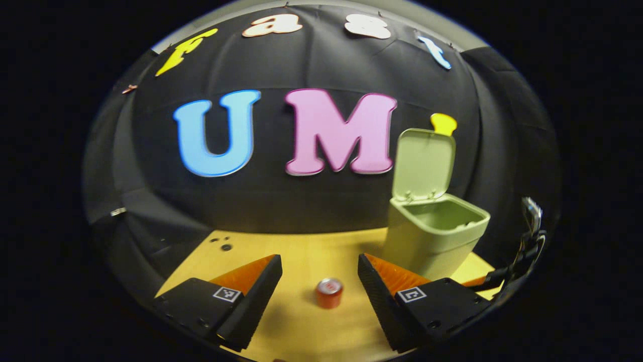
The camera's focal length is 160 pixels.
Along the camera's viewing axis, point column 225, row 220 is 57.1 cm out.
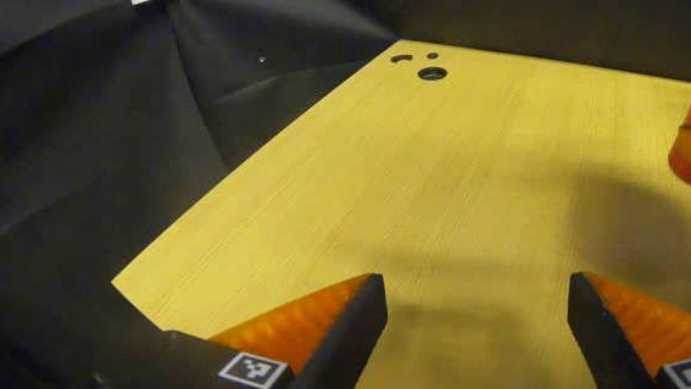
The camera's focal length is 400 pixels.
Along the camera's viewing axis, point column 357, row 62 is 79.6 cm out.
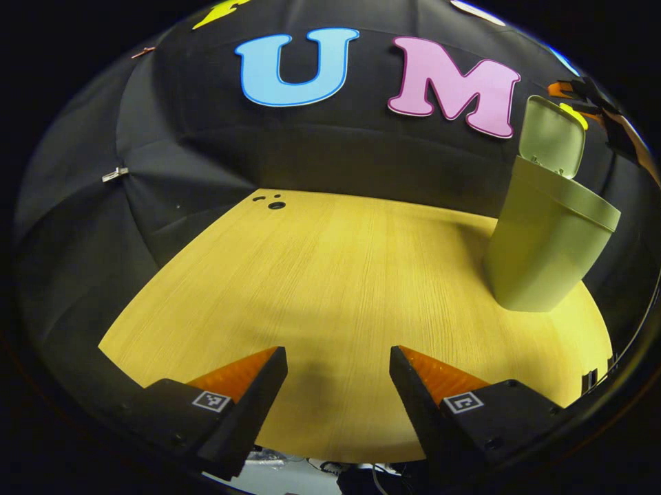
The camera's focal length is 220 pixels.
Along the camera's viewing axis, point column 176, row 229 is 67.7 cm out.
